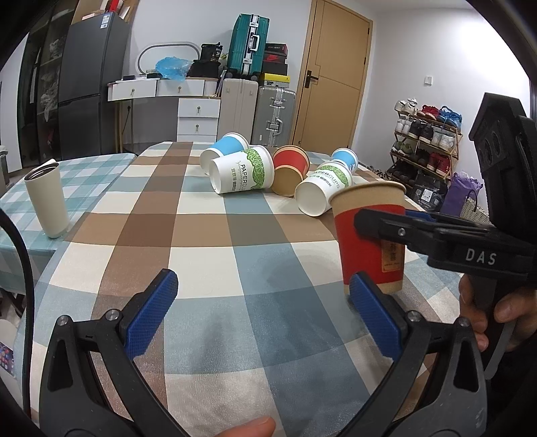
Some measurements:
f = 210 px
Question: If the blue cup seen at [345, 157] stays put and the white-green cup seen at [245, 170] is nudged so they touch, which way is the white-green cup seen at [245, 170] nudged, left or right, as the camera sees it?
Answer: right

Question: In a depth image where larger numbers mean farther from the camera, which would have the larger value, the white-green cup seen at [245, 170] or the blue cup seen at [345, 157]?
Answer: the blue cup

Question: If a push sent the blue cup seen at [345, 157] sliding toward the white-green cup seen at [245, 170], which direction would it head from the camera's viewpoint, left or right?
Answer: left

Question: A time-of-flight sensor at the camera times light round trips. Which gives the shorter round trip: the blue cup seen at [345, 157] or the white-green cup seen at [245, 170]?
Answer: the white-green cup

